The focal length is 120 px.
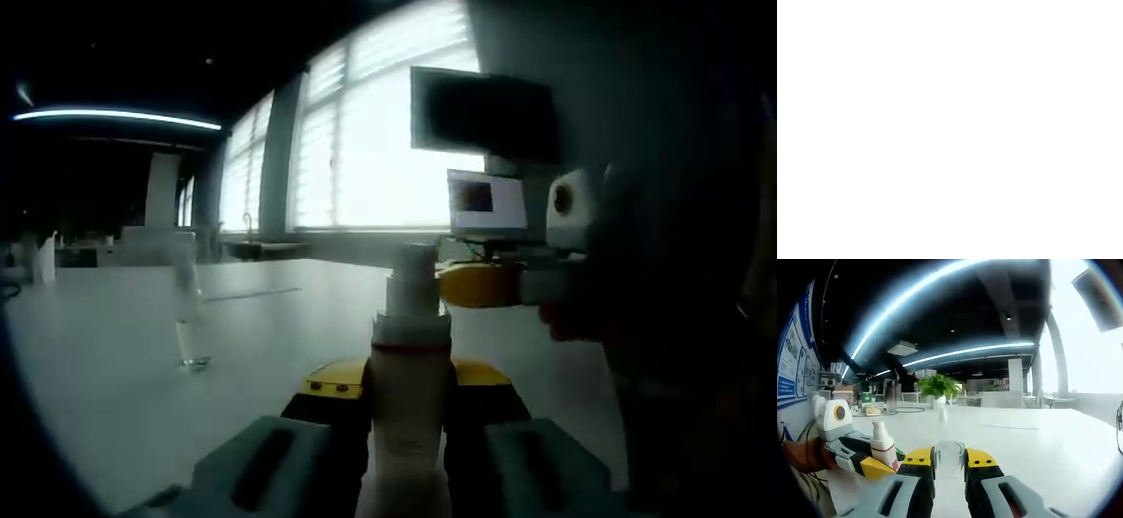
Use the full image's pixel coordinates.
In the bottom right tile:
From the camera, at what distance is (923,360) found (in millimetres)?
4873

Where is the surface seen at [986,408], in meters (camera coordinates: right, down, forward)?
(0.344, 0.192, 1.059)

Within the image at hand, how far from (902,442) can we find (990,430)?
336 millimetres

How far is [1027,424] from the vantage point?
44.8 centimetres

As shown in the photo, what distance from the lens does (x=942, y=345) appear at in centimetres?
387.9

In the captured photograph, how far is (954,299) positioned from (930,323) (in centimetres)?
101.4

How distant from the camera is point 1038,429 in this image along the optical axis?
35.7 cm

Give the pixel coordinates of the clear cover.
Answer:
[949, 456]

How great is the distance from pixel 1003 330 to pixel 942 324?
1.74 m

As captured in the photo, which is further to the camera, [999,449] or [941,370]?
[941,370]

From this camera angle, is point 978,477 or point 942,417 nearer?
point 978,477

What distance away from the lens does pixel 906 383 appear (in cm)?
515.5

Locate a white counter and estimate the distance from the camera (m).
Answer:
(1037, 438), 0.278 m

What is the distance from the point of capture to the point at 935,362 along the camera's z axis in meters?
5.20

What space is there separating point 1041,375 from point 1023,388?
1.71m

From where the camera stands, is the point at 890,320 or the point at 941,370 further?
the point at 941,370

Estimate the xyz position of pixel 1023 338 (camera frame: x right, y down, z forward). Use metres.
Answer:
(2.360, -1.658, 3.004)

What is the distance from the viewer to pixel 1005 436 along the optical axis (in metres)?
0.35

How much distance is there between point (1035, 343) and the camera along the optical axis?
316.4 cm
